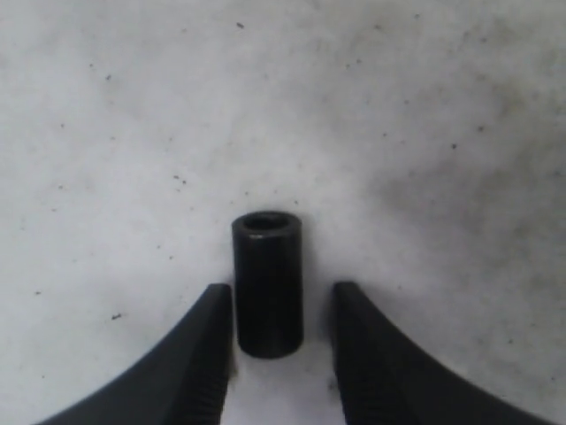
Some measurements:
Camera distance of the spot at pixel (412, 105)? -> 4.1 in.
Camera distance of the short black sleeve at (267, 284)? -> 4.1 in.
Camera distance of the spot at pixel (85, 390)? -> 5.6 in.
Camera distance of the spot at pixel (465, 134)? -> 4.1 in.
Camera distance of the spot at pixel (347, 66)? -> 4.1 in.
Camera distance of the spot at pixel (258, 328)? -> 4.3 in.
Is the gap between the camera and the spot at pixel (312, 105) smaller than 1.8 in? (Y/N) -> N.
